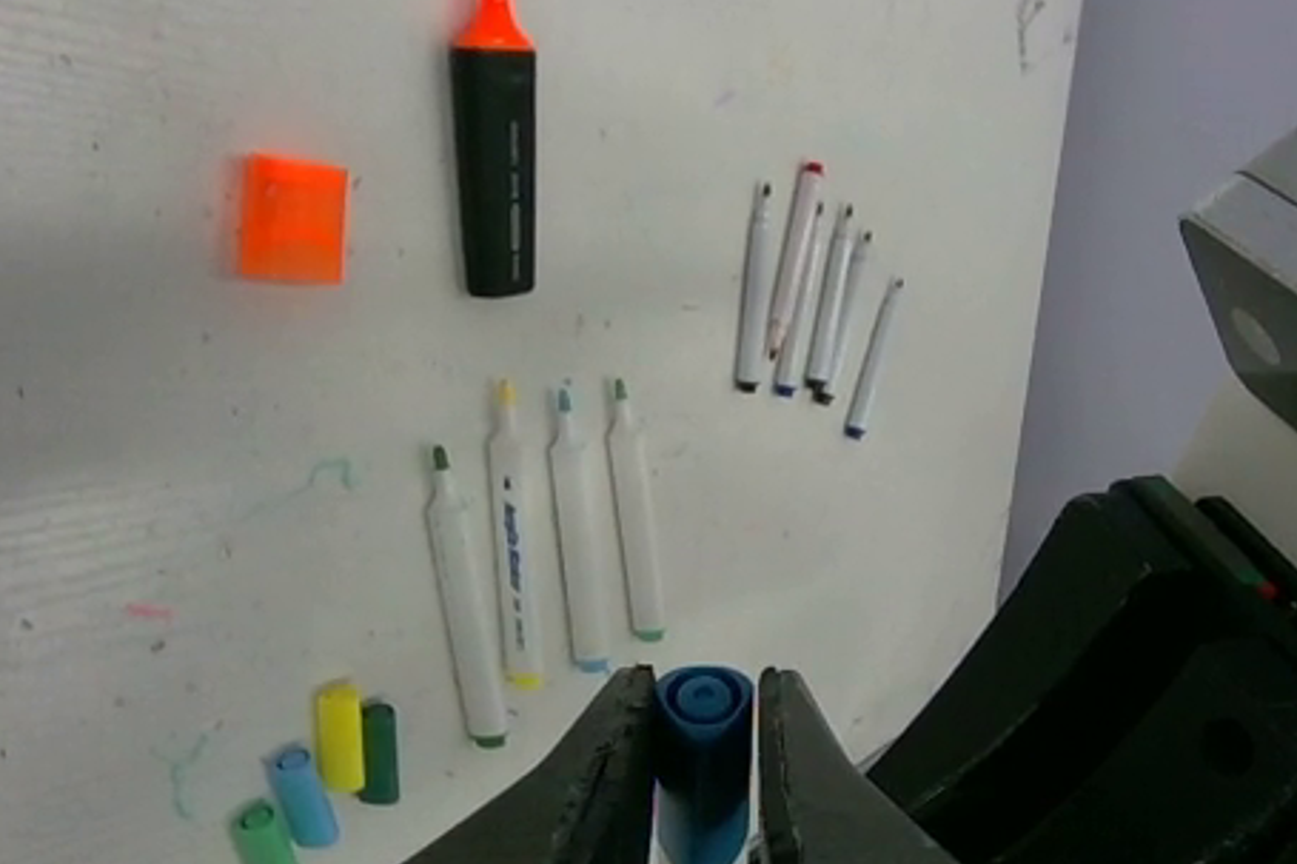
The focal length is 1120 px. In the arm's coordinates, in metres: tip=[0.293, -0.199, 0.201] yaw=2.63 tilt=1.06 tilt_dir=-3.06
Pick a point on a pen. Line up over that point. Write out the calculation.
Pen: pixel (491, 52)
Where the gripper would land: (37, 437)
Offset right in the image ≈ 0.130 m
Offset up in the image ≈ 0.085 m
Image right, in the arm's axes = (cos(yaw), sin(yaw)) = (cos(2.63), sin(2.63)) = (-0.872, 0.490)
Image up, in the arm's axes = (-sin(yaw), cos(yaw)) = (-0.490, -0.872)
Move = offset right * image right + offset up * image up = 0.130 * (-0.872, 0.490) + 0.085 * (-0.490, -0.872) = (-0.155, -0.010) m
Goal = tip + move = (0.293, -0.199) + (-0.155, -0.010) = (0.138, -0.209) m
Length of the move = sqrt((-0.155)^2 + (-0.010)^2) = 0.155 m
Lined up already (within 0.02 m)? 0.155 >= 0.02, so no
